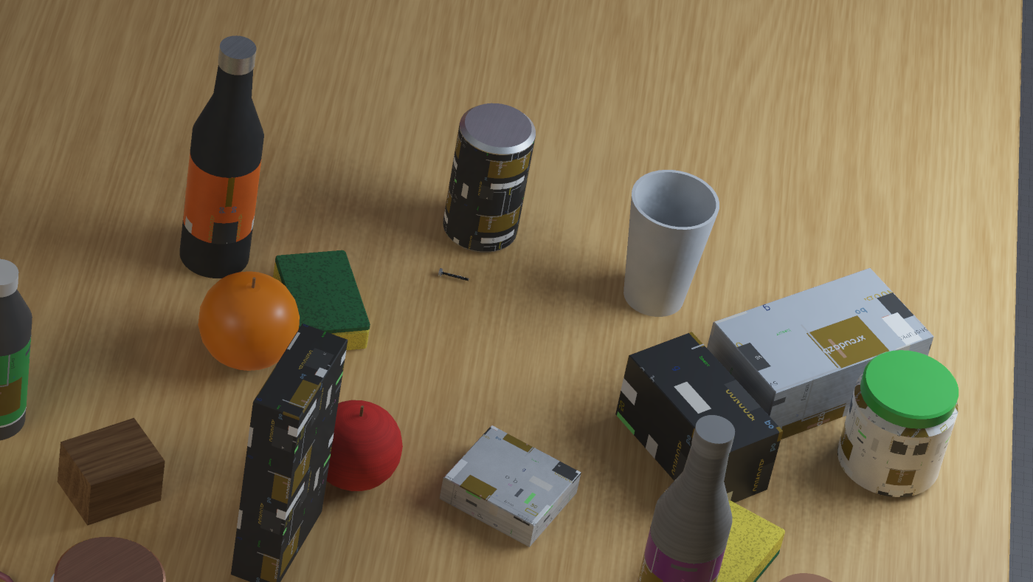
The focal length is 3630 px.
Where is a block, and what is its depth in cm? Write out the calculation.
Position in the image: (111, 471)
Endpoints: (61, 488), (160, 454)
Size in pixels = √((160 − 61)² + (488 − 454)²) = 105 px
Actual size ≈ 8.5 cm
Distance from the camera = focal length × actual size / size in pixels = 3630 × 8.5 / 105 = 293.9 cm
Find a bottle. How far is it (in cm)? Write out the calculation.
Position in the image: (223, 169)
Endpoints: (189, 153), (260, 160)
Size in pixels = √((260 − 189)² + (160 − 153)²) = 71 px
Actual size ≈ 5.9 cm
Distance from the camera = focal length × actual size / size in pixels = 3630 × 5.9 / 71 = 301.6 cm
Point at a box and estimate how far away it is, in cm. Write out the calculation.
Position in the image: (814, 347)
Endpoints: (802, 291), (846, 414)
Size in pixels = √((846 − 802)² + (414 − 291)²) = 131 px
Actual size ≈ 11.1 cm
Distance from the camera = focal length × actual size / size in pixels = 3630 × 11.1 / 131 = 307.6 cm
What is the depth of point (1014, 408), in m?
4.330
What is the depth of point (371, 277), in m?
3.127
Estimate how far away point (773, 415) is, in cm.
301.9
